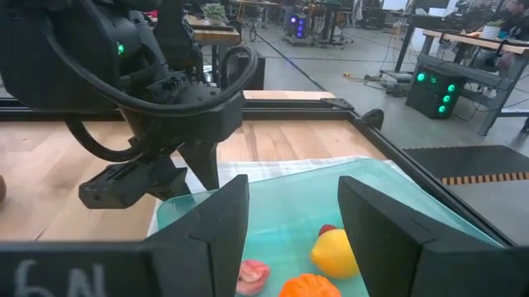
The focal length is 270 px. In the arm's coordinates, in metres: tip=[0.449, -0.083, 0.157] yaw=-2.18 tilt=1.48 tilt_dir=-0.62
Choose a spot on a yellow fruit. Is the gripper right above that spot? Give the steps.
Yellow fruit: at (335, 251)
Spot straight below the gripper: below the picture
Error right in the picture ≈ 0.065 m
Error up in the picture ≈ 0.085 m
Picture right, in the arm's axes = (cos(yaw), sin(yaw)) = (cos(-2.18), sin(-2.18)) = (-0.572, -0.820)
Picture up, in the arm's axes = (-sin(yaw), cos(yaw)) = (0.820, -0.572)
Move = error right × picture right + error up × picture up = 0.065 × (-0.572, -0.820) + 0.085 × (0.820, -0.572) = (0.033, -0.102) m
New position = tip + move = (0.449, -0.083) + (0.033, -0.102) = (0.482, -0.185) m
Length of the move = √(0.033² + (-0.102)²) = 0.107 m
Lined up (within 0.02 m)? 0.107 ≥ 0.02, so no
